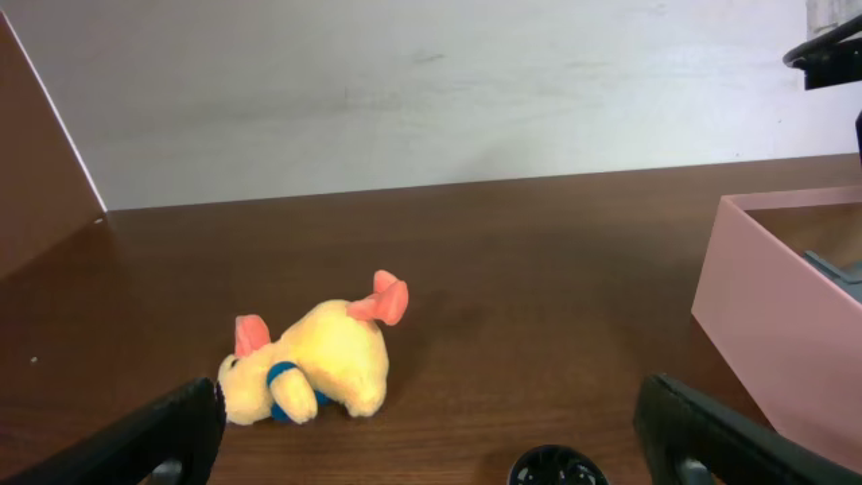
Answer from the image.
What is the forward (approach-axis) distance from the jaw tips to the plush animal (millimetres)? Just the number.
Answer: 152
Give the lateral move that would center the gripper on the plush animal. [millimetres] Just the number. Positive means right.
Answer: -70
